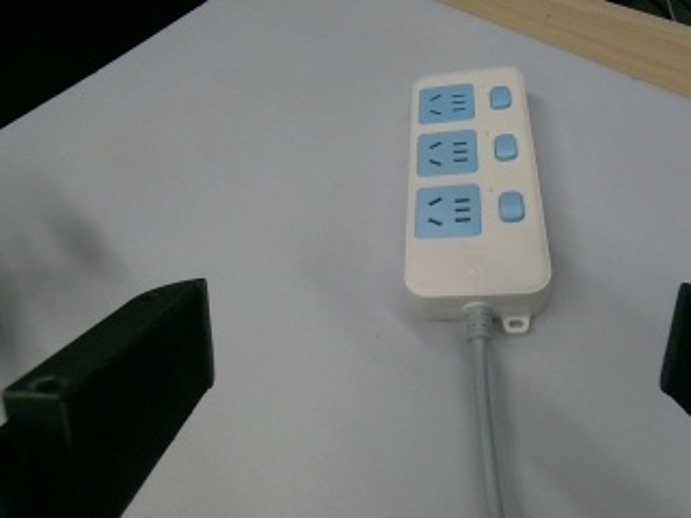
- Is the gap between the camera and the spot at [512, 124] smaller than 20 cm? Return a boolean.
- false
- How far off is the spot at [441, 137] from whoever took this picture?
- 27.3 cm
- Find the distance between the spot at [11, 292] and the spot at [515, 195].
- 33.8 cm
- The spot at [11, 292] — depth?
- 34.2 cm
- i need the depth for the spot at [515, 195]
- 23.6 cm
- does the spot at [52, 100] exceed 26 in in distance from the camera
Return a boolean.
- false
